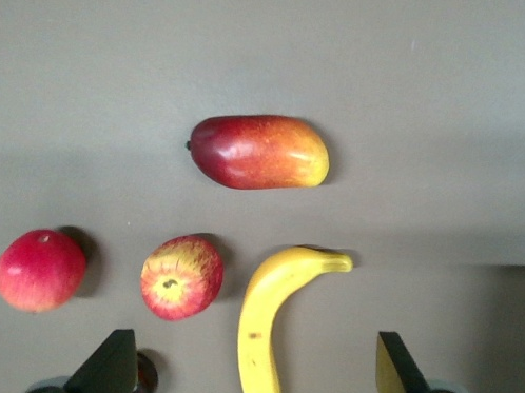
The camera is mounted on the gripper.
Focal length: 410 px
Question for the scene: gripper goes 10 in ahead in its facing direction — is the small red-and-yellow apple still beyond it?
no
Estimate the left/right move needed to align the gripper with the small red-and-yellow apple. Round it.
3 in left
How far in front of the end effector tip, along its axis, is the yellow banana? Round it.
8 in
